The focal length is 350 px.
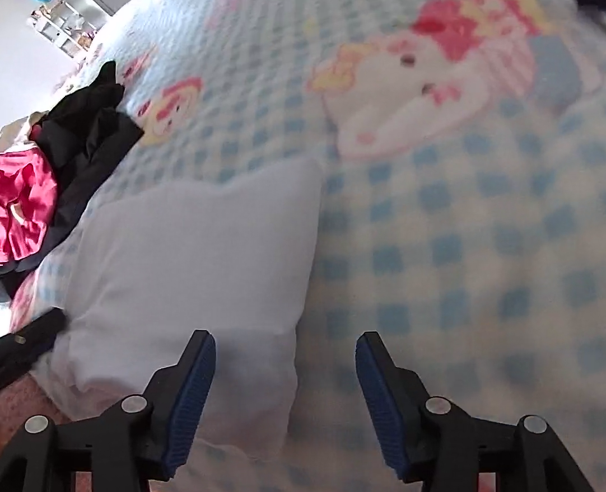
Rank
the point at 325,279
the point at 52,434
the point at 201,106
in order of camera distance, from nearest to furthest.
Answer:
the point at 52,434, the point at 325,279, the point at 201,106

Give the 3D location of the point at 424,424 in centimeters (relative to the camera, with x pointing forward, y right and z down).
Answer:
(7.2, 3.0, 4.3)

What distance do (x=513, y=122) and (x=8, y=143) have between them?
657mm

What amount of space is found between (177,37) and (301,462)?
70.1cm

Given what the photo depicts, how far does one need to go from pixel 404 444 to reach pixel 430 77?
0.756 feet

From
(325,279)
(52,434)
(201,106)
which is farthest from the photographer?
(201,106)

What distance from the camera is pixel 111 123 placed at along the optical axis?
47.4 cm

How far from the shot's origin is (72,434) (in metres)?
0.061

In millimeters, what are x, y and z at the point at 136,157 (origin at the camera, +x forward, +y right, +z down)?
(364, -195, -106)

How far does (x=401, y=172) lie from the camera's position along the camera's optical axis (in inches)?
7.00

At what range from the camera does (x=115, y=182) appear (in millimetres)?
356

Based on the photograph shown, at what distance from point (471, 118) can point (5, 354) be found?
32.0 cm

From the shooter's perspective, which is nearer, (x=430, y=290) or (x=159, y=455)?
(x=159, y=455)

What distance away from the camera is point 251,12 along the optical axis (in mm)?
434

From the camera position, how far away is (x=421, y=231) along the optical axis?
154mm

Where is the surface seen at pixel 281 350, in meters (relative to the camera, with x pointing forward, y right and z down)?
(0.139, -0.009, 0.044)

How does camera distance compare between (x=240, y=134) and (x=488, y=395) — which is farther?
(x=240, y=134)

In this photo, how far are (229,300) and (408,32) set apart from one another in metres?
0.260

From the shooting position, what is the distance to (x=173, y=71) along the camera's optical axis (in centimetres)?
46.1

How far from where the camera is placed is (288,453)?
15.3cm

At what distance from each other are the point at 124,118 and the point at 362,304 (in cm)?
49.1

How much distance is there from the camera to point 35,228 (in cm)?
37.4

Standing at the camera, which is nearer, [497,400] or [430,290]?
[497,400]
